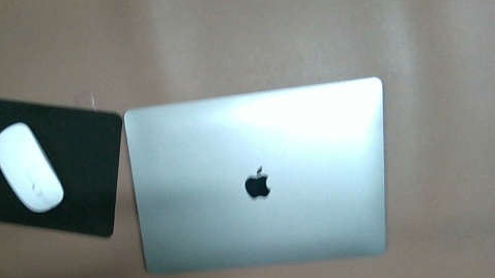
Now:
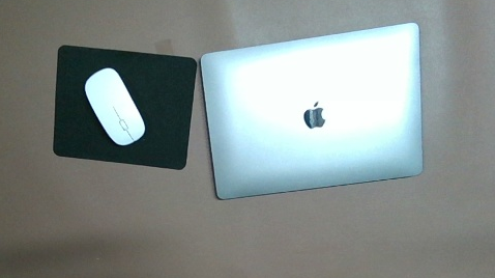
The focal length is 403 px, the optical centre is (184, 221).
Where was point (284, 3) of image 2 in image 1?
[222, 52]
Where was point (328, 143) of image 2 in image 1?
[274, 216]
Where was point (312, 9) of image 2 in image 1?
[255, 59]
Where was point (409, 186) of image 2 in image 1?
[370, 265]
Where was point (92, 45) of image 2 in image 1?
[3, 96]
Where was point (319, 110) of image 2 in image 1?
[263, 177]
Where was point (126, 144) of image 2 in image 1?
[42, 211]
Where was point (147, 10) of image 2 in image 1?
[64, 58]
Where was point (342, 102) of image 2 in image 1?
[290, 168]
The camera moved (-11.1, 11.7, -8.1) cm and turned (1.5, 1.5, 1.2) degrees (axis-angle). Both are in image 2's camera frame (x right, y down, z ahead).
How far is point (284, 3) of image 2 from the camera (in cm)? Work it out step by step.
In image 1: (222, 52)
Lens distortion: small
With the camera's turn undone = (222, 52) rotated by (-1.5, -1.5, -1.2) degrees = (208, 64)
Parallax in x = 208 - 284 = -76 px
Pixels from centre = 208 - 184 = 24 px
Depth = (focal length * move right - pixels from centre * move ahead) / parallax = (403 * (-11.1) - 24 * (-8.1)) / (-76) = (-4473.3 - (-194.4)) / (-76) = -4278.9 / (-76) = 56.3 cm
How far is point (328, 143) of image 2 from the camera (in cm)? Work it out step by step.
In image 1: (274, 216)
Lens distortion: small
With the camera's turn undone = (274, 216) rotated by (-1.5, -1.5, -1.2) degrees = (263, 225)
Parallax in y = 225 - 143 = 82 px
Pixels from centre = 225 - 221 = 4 px
Depth = (focal length * move down - pixels from centre * move ahead) / parallax = (403 * 11.7 - 4 * (-8.1)) / 82 = (4715.1 - (-32.4)) / 82 = 4747.5 / 82 = 57.9 cm
